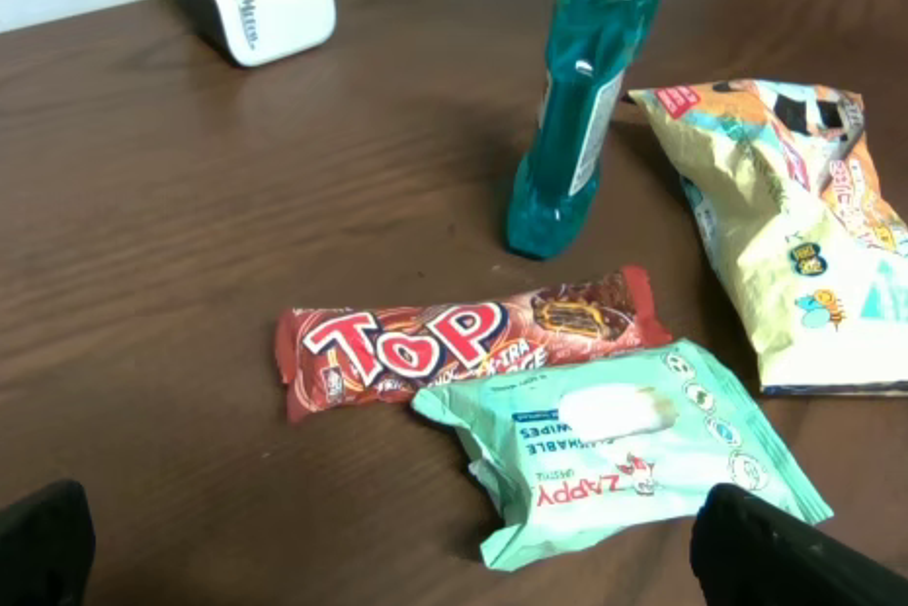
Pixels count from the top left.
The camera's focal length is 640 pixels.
### Give the distance from the end effector fingertips to the green wipes pack at [604, 440]. Measure in centimetres. Digits only.
14.4

### Compared with the jaws, is the red Top chocolate bar at [356, 354] on the left or the right?
left

### Give the lateral move that would center the gripper on the yellow snack bag at [867, 323]. Measure in centimetres.
18.6 right

### Along the direction of approach, how far does the yellow snack bag at [867, 323] lie ahead of the tips in centimetres? Digits only.
14.3

### How far into the scene is the red Top chocolate bar at [356, 354], counting from the camera in centimetres? Digits only.
25.6

